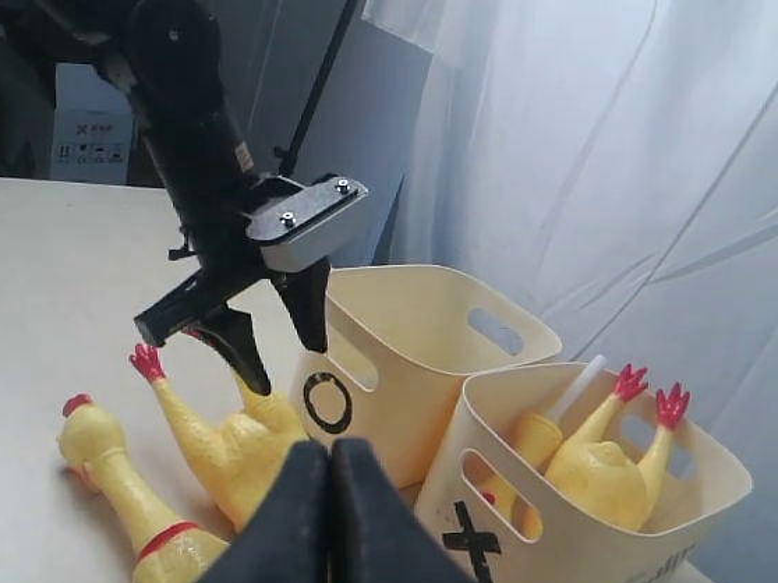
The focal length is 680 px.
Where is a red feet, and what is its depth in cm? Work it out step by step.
Pixel: (671, 405)
Edges: (673, 387), (673, 430)
Apparent size = 430 − 387 = 43 px
Real size ≈ 4.2 cm
Distance = focal length × real size ÷ apparent size = 680 × 4.2 ÷ 43 = 66.4 cm
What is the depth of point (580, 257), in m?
0.921
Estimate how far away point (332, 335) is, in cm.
62.8
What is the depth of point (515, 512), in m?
0.529
